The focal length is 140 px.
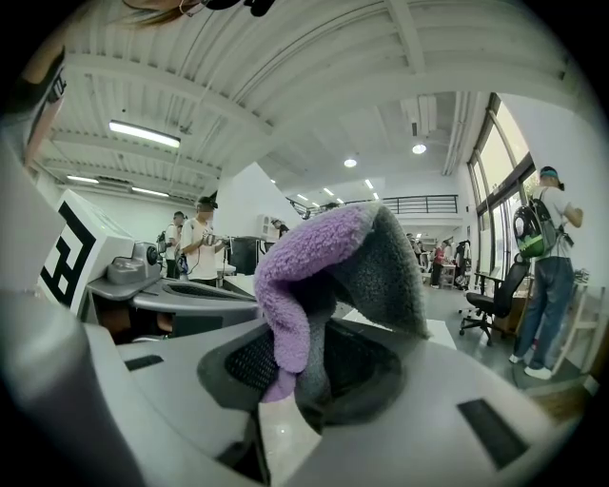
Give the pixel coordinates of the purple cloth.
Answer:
(319, 277)

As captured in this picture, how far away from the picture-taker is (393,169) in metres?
4.784

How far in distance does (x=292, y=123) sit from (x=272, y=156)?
14.214ft

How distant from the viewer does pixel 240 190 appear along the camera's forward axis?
3442 millimetres

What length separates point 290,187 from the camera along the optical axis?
5.759 m

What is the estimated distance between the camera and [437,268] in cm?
344.2

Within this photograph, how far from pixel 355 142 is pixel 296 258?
5.761 m

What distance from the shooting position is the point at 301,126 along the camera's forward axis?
57.56 inches

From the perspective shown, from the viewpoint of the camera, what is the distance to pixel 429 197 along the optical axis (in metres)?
4.261

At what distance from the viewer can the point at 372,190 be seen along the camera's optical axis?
224.89 inches

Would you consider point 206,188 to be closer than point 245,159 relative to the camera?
No

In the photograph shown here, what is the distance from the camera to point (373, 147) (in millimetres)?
4264

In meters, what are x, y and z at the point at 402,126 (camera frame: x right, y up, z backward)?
(2.889, 3.561, -3.011)

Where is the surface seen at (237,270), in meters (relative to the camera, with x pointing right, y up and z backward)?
(-1.292, -0.451, -2.625)

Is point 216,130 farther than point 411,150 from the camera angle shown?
No

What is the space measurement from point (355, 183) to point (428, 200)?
318.2cm

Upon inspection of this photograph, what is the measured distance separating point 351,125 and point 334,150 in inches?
52.67

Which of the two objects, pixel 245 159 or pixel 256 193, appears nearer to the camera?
pixel 245 159
